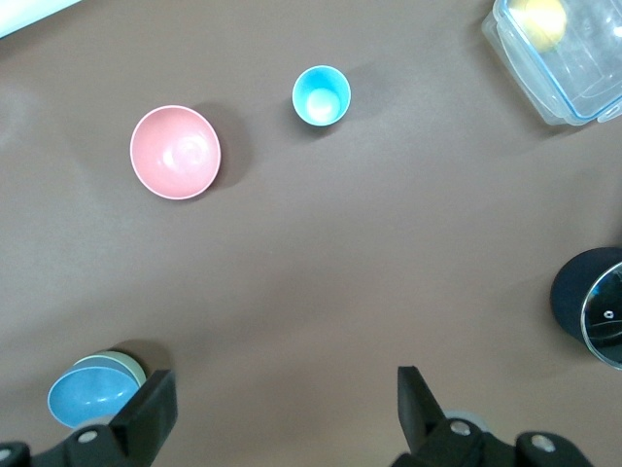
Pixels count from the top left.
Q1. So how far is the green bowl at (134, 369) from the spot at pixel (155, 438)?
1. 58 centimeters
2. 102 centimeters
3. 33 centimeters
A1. 1

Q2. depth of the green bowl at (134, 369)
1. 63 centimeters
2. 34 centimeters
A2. 1

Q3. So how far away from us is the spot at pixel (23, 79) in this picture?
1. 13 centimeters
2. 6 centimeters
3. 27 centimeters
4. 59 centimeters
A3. 4

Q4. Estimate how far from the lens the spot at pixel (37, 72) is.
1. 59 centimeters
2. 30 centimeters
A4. 1

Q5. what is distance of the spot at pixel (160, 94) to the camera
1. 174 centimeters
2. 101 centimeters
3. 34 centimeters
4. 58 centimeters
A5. 4

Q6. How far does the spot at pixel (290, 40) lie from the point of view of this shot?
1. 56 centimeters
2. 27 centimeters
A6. 1

